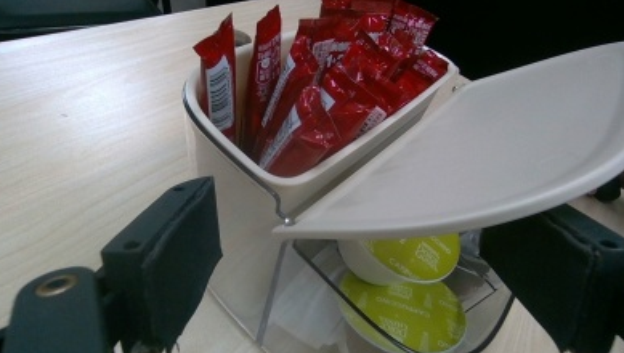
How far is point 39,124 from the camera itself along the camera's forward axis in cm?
28.0

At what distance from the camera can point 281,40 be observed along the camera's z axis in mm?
161

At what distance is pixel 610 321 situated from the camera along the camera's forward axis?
6.4 cm

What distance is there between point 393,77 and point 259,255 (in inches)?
4.42

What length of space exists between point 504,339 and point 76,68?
0.44 meters

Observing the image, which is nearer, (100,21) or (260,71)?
(260,71)

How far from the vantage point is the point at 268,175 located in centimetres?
11.4

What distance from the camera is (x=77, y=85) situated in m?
0.32

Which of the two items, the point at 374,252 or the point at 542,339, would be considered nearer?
the point at 374,252

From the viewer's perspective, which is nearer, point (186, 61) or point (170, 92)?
point (170, 92)

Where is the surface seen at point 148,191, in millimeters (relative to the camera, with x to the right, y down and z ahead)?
(-122, 11, 261)

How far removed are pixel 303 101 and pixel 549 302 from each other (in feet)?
0.30

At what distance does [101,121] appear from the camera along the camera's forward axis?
11.72 inches

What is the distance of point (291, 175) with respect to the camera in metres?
0.13

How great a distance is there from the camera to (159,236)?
0.07 meters

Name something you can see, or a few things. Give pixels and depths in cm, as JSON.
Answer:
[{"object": "sachets", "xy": [329, 84], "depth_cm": 14.0}]

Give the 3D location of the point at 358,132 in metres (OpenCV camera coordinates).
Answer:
(0.018, -0.018, 0.138)

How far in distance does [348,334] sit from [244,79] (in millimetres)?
120
